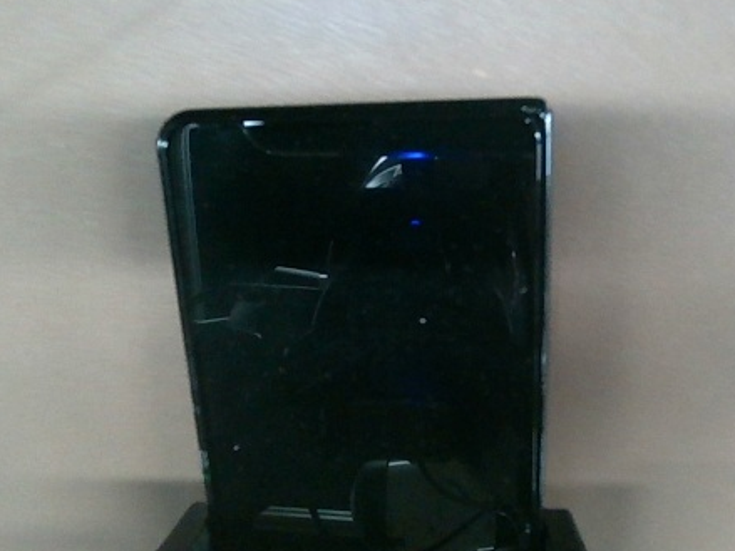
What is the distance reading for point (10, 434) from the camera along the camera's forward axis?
15.5 cm

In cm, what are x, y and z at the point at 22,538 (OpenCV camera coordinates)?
(-8.3, 6.4, 16.3)

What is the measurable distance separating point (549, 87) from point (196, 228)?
73mm

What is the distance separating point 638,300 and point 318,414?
0.071m

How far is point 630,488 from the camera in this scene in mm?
146

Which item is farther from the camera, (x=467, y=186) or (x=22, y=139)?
(x=22, y=139)

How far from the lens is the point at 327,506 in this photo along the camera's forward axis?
0.440ft

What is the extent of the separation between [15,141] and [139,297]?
1.53 inches

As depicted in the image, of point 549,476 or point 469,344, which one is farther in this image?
point 549,476

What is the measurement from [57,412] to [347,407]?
0.071 m

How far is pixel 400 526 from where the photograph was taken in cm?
13.3

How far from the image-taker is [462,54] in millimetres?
125

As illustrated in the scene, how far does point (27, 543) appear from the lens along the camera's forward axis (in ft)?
0.534

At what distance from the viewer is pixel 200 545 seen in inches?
5.48

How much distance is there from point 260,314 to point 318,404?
0.021 meters

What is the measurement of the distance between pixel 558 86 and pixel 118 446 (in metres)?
0.125

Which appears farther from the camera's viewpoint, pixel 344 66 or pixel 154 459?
pixel 154 459

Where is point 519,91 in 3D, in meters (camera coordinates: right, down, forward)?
(0.030, -0.036, 0.126)

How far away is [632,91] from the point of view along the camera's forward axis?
12.4 centimetres

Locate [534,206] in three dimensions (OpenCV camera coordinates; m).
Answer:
(0.030, -0.012, 0.116)

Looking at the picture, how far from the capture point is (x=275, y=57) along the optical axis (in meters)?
0.129
